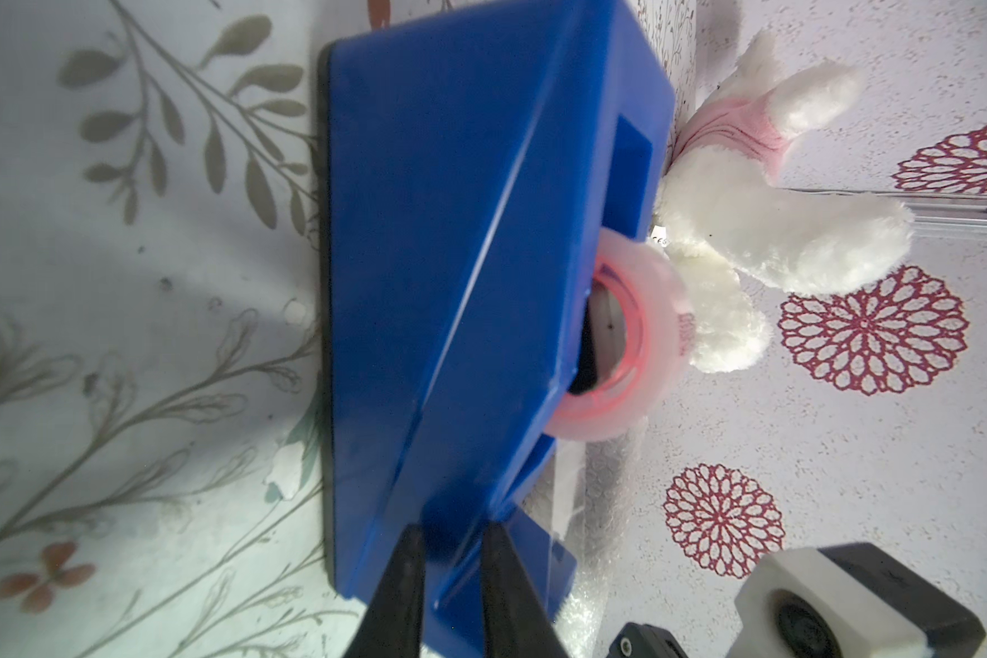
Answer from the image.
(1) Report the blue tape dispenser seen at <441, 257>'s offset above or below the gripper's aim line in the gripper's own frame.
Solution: up: 0.07 meters
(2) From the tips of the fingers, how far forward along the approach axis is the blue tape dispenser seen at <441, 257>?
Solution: roughly 0.01 meters
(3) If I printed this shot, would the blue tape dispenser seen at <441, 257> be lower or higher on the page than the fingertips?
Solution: higher
